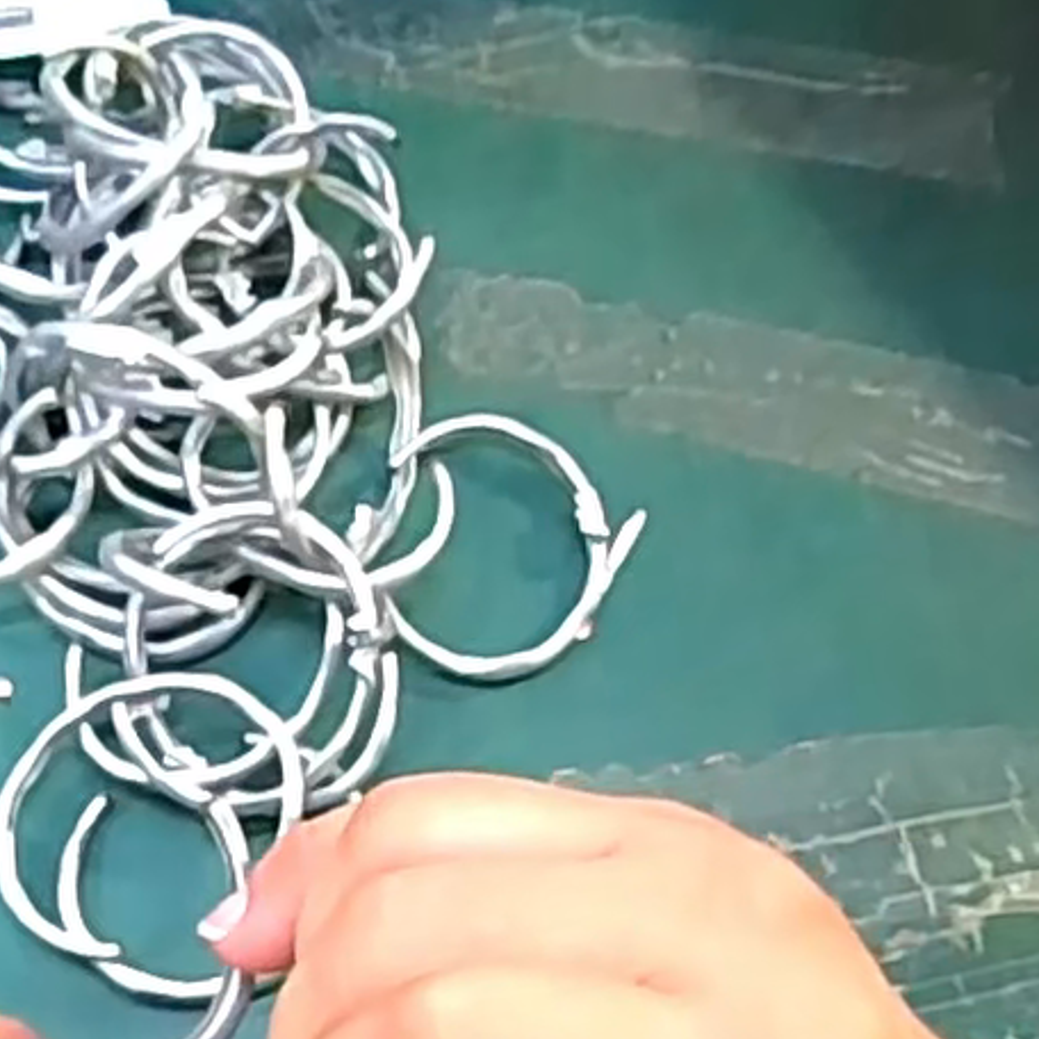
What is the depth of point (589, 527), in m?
0.358
